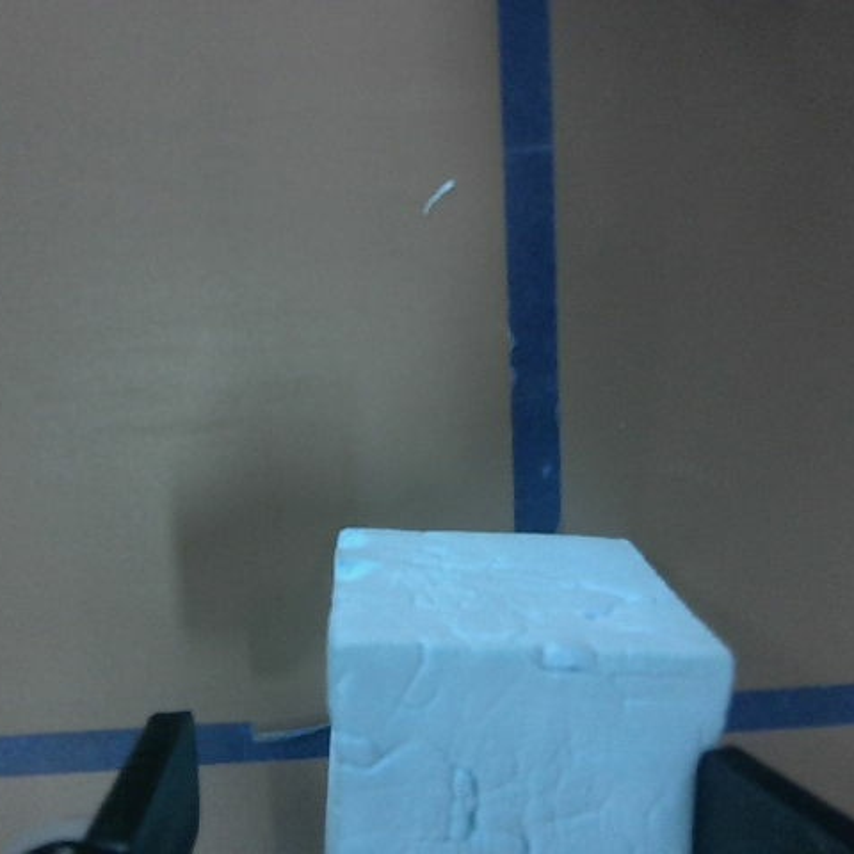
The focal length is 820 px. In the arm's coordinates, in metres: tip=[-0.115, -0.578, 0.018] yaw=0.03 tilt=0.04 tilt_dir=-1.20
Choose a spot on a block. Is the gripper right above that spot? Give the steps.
Block: at (525, 694)
Going straight down, the gripper lands at: (440, 726)
Error right in the image ≈ 0.010 m
Error up in the image ≈ 0.025 m
Image right, in the arm's axes = (cos(yaw), sin(yaw)) = (cos(0.03), sin(0.03)) = (1.000, 0.030)
Image up, in the arm's axes = (-sin(yaw), cos(yaw)) = (-0.030, 1.000)
Move = error right × image right + error up × image up = 0.010 × (1.000, 0.030) + 0.025 × (-0.030, 1.000) = (0.009, 0.025) m
Target = tip + move = (-0.115, -0.578) + (0.009, 0.025) = (-0.106, -0.553) m
Length of the move = √(0.009² + 0.025²) = 0.027 m
Lined up (within 0.02 m)? 0.027 ≥ 0.02, so no
